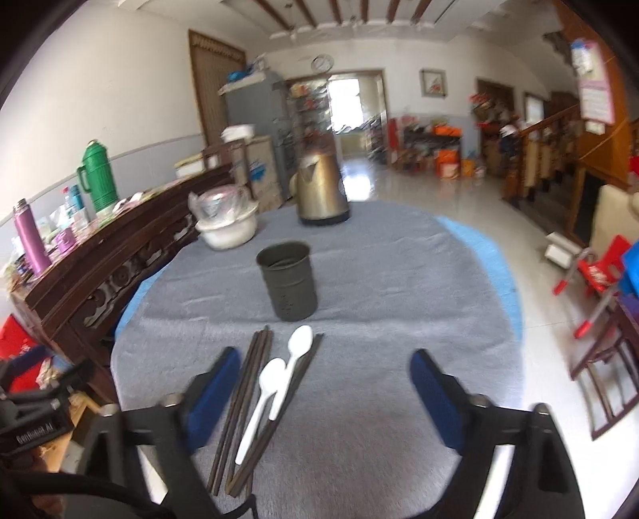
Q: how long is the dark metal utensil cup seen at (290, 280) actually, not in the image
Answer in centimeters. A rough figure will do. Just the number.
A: 12
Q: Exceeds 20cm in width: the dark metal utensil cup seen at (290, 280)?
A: no
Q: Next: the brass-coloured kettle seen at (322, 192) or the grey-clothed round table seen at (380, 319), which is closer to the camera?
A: grey-clothed round table
